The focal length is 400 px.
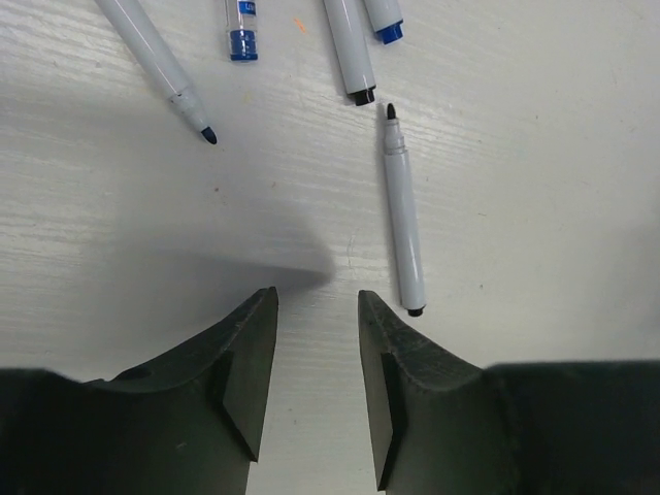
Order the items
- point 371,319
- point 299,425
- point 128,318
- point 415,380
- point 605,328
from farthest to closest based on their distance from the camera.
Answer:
point 605,328
point 299,425
point 128,318
point 371,319
point 415,380

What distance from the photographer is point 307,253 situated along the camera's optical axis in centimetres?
15.4

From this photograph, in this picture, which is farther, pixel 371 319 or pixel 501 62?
pixel 501 62

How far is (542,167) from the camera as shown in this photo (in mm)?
183

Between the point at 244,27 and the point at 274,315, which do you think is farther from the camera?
the point at 274,315

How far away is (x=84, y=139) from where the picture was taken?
11.6cm

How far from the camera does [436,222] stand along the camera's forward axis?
6.74 inches

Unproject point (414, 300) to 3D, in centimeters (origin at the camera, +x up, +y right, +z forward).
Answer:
(-2.1, 3.5, 17.6)

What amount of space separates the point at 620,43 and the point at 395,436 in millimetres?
201

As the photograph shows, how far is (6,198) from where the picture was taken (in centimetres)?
11.3

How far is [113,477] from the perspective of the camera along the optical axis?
4.7 cm

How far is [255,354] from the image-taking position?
4.30 inches

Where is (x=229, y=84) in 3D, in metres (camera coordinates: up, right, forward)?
(0.053, -0.032, 0.125)

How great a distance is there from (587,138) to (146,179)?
19.1 cm

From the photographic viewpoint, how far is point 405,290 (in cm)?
17.4

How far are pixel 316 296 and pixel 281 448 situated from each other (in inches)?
2.93

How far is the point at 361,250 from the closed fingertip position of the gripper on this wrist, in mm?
27

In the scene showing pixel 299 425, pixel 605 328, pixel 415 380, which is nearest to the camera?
pixel 415 380

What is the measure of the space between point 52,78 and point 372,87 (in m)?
0.094

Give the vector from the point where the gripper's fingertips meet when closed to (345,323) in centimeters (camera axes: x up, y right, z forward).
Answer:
(-1.3, 1.1, 2.1)

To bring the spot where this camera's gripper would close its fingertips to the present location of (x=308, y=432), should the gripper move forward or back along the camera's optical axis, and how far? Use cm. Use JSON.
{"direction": "forward", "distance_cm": 3.3}

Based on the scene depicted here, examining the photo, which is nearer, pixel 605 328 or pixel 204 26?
pixel 204 26

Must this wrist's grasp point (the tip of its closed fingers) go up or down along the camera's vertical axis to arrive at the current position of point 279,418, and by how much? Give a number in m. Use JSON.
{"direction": "down", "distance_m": 0.055}

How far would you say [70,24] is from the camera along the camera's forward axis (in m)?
0.106

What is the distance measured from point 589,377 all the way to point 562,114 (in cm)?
18.0

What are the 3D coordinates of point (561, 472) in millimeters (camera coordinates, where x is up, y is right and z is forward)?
(-16, 17, 29)
